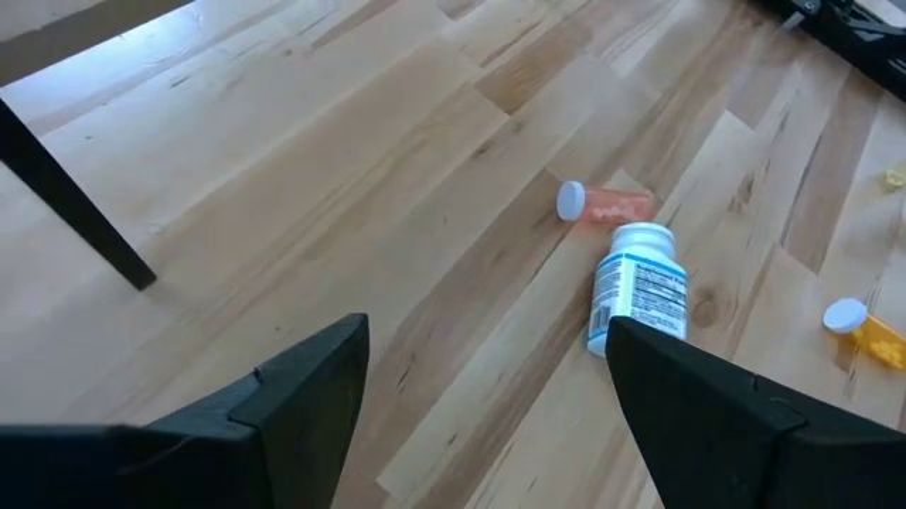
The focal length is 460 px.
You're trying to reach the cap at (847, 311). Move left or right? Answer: right
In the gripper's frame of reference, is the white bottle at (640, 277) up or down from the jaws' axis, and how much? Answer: 1.9 inches down
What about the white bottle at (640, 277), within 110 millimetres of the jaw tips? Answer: no
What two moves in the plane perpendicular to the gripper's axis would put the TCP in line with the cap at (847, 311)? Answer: 10.7 inches right and 3.7 inches down
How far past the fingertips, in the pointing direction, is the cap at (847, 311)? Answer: 7.9 inches
